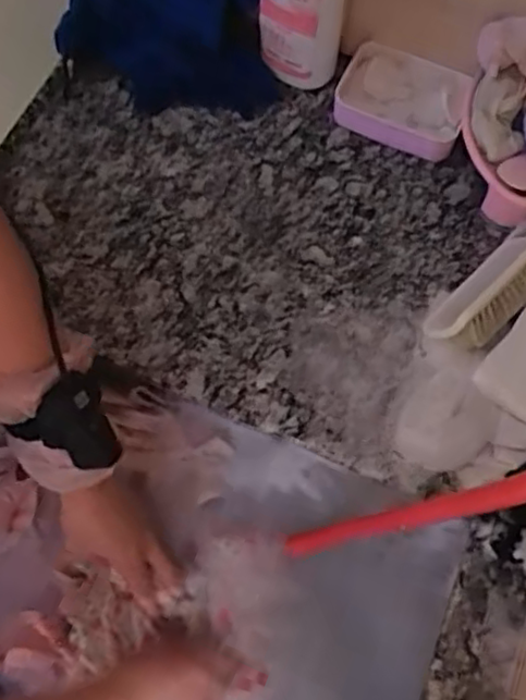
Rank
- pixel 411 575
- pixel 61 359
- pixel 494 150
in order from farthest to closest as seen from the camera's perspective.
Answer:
pixel 411 575 > pixel 494 150 > pixel 61 359

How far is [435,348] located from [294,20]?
0.326 meters

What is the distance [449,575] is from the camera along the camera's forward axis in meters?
0.678

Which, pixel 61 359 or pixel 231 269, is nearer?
pixel 61 359

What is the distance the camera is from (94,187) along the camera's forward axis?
0.698m

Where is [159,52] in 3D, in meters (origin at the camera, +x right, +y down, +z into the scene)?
(-0.104, -0.298, 0.723)

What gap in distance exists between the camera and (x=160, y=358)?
2.074ft

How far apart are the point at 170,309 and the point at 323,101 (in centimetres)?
27.5

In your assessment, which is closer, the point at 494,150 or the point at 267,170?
the point at 494,150

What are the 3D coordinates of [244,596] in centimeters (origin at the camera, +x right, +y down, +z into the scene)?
(-1.7, 22.3, 66.1)

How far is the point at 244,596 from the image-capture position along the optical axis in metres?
0.661

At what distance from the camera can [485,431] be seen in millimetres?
596

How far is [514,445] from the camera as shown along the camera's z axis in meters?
0.584

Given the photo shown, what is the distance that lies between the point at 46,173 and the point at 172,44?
0.591ft

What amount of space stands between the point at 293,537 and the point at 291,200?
1.051ft

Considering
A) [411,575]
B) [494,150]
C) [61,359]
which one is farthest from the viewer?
[411,575]

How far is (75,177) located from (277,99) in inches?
8.48

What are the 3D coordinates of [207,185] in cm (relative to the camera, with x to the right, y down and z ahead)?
(-5.4, -16.0, 70.1)

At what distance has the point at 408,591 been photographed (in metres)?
0.685

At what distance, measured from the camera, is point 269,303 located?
65.1 centimetres

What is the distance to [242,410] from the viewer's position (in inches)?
24.40

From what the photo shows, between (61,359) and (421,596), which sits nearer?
(61,359)

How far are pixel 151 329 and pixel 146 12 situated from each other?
1.047 feet
